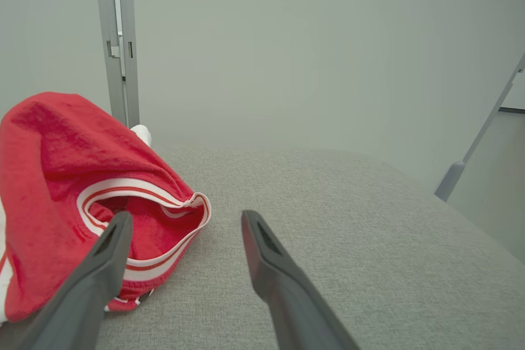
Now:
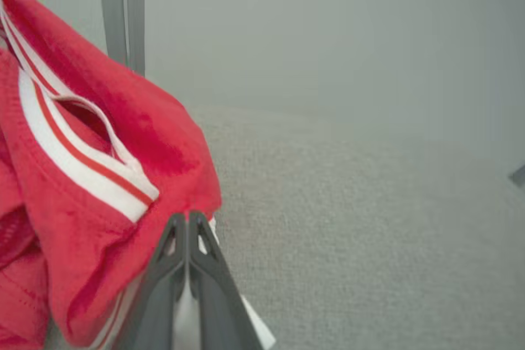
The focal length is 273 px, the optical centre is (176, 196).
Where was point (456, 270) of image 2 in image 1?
[327, 193]
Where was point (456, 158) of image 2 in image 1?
[342, 153]
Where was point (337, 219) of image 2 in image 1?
[256, 177]
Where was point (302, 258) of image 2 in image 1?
[234, 191]
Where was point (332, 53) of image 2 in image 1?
[268, 112]
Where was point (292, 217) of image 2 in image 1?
[230, 177]
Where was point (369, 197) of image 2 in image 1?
[277, 169]
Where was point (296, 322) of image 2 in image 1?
[229, 210]
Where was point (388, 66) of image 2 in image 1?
[308, 115]
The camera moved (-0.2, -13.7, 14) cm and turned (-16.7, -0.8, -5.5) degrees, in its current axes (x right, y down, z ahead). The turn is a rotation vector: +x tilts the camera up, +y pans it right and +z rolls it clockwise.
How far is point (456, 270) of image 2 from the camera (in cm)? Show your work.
Same point in image 1: (327, 193)
Lens distortion: too large to triangulate
Depth ≈ 18.8 cm
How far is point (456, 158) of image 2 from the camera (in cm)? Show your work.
Same point in image 1: (342, 153)
Lens distortion: too large to triangulate
Depth ≈ 28.9 cm
